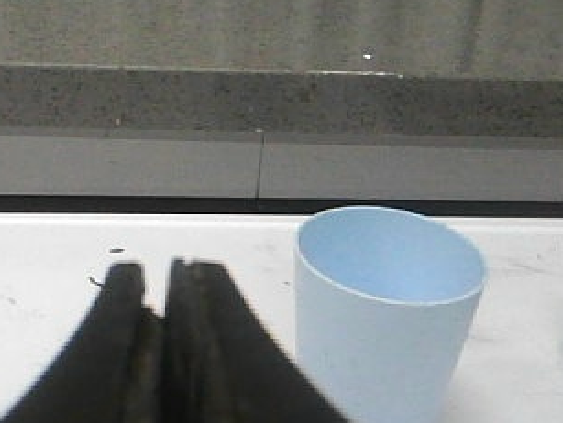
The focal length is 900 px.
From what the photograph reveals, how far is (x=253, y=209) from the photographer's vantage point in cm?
57.6

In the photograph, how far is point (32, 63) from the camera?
49.7 centimetres

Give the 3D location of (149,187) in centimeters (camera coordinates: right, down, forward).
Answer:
(-8.2, -1.4, 55.6)

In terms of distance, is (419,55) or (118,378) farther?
(419,55)

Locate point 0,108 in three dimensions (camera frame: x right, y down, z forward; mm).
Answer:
(-162, -59, 505)

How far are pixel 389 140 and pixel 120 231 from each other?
174 millimetres

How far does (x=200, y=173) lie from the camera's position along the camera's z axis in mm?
558

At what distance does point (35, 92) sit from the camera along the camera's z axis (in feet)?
1.65

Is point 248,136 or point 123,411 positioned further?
point 248,136

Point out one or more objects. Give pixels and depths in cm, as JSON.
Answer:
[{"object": "cup", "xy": [389, 317], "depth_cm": 34.7}]

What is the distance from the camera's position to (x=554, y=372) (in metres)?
0.46

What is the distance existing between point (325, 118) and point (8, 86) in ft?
0.62

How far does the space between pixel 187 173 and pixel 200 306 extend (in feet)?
1.49

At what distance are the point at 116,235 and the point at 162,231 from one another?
2.8cm

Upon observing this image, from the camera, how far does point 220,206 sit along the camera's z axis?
0.57 meters

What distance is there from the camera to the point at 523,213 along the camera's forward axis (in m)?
0.62

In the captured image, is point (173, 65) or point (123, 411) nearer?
point (123, 411)

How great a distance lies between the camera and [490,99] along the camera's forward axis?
0.56 m
